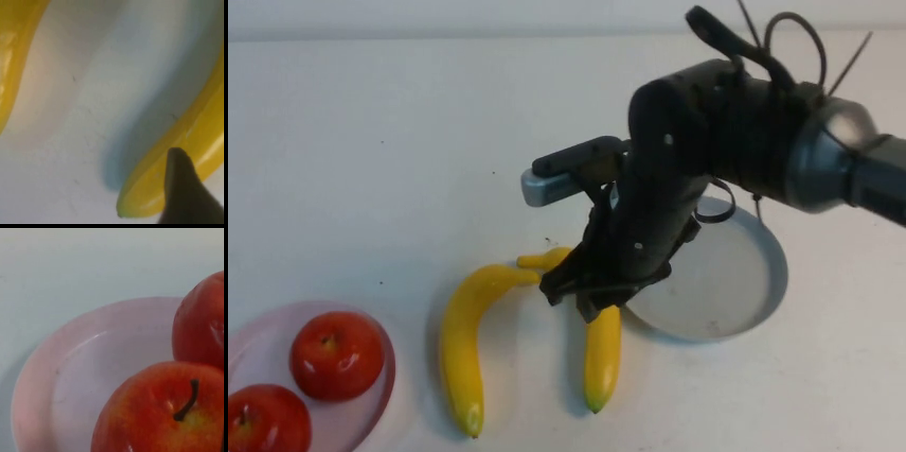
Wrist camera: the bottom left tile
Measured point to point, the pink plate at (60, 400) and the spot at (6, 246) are 8 inches apart.
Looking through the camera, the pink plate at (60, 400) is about 11 inches away.
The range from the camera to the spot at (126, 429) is 7 inches.
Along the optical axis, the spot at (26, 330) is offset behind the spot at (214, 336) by 5 inches.
